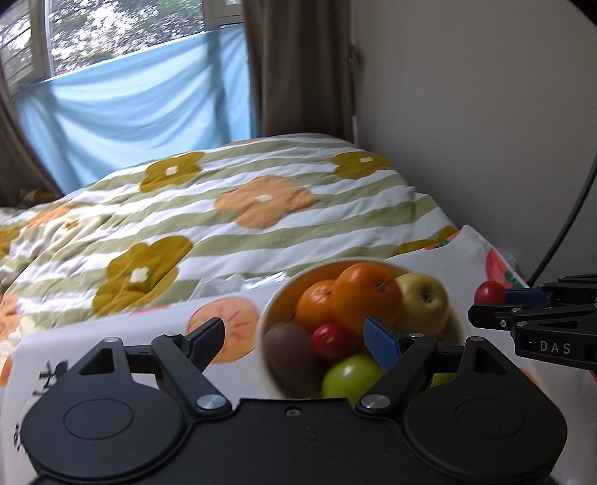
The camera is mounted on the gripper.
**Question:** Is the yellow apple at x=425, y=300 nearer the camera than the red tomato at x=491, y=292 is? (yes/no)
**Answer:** no

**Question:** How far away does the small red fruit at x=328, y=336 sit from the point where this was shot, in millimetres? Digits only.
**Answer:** 203

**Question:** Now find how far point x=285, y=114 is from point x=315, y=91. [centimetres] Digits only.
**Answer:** 19.8

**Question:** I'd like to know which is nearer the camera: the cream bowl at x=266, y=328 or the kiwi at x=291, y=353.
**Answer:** kiwi

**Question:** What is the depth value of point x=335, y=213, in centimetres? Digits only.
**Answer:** 74.9

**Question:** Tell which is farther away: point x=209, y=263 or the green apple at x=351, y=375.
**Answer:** point x=209, y=263

